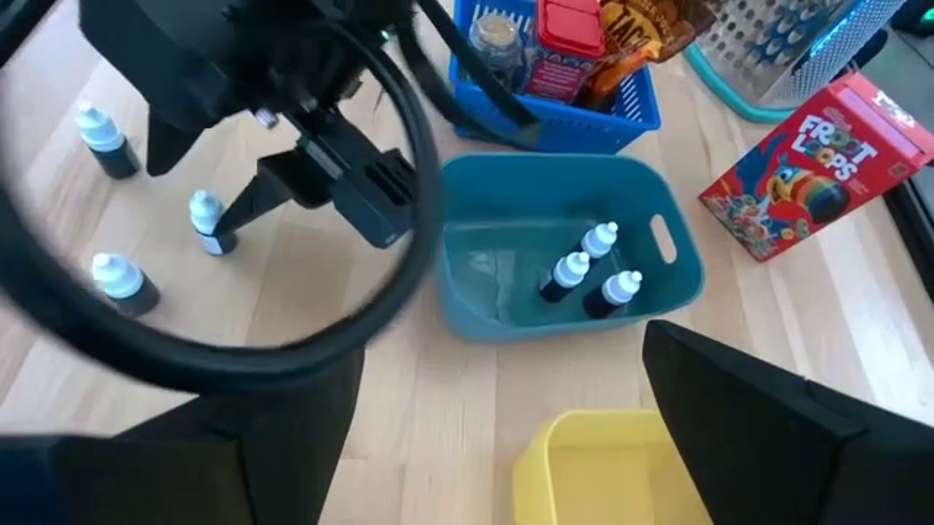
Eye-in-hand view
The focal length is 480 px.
Q1. With the teal bin at (x=527, y=199) as reference, answer right or left: where is the red cereal carton at (x=851, y=145) in the image?
A1. right

Q2. quick check: gripper to the left of the blue basket at (x=578, y=130)? (yes/no)
A2. Yes

Q3. What horizontal direction, left or right, takes the red cereal carton at (x=851, y=145) to the yellow tray at (x=601, y=473) in this picture?
A3. left

Q4. The teal bin at (x=527, y=199) won't move. To reach it, does the yellow tray at (x=601, y=473) go up or down in the image?
A4. up

Q5. quick one: in the image, would the blue basket at (x=578, y=130) go down or up to get to the yellow tray at (x=601, y=473)?
A5. down

Q6. Hey, if I want the gripper to keep clear of the red cereal carton at (x=851, y=145), should it head down or up in the picture?
A6. down

